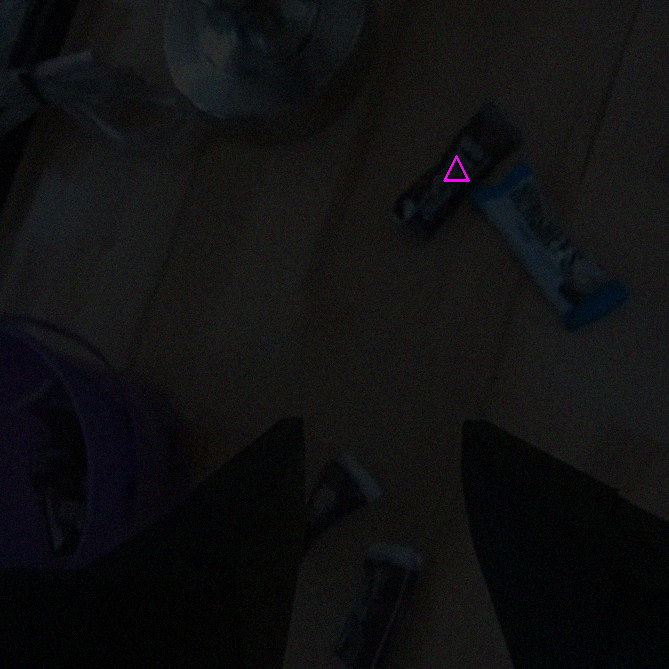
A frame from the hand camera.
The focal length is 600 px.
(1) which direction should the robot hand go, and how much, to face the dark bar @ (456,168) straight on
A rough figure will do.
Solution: Just 6 centimetres right and 3 centimetres up.
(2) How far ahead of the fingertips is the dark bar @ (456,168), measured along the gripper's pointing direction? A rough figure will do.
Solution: That'd be 24 centimetres.
